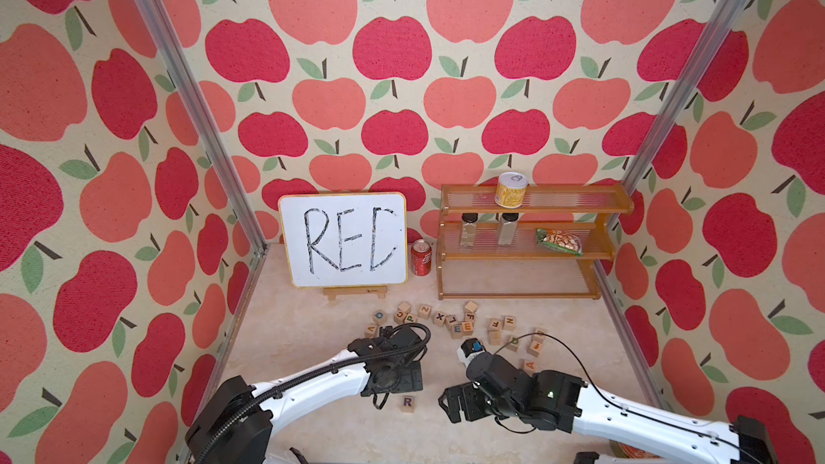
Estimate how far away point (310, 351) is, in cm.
96.8
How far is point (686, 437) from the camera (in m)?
0.440
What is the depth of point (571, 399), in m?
0.511
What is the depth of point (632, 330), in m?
1.067
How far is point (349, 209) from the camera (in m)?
0.950
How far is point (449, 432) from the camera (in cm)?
83.8
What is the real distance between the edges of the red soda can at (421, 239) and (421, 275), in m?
0.122
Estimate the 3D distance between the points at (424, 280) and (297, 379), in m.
0.692
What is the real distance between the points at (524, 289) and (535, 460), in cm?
49.5
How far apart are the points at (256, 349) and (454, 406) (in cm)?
60.3
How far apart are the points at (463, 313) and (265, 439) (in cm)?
71.1
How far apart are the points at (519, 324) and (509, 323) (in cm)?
4.6
